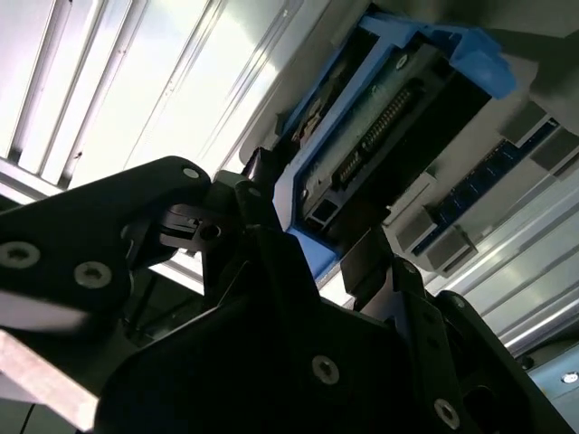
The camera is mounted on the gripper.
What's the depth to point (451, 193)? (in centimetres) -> It's about 28 cm away.
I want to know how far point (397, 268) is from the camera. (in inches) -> 4 in from the camera.
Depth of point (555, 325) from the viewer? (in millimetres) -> Around 374 mm.
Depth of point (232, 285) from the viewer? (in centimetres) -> I'd estimate 9 cm.
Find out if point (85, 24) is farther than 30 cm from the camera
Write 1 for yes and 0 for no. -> 0
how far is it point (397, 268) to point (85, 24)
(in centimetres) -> About 25 cm.
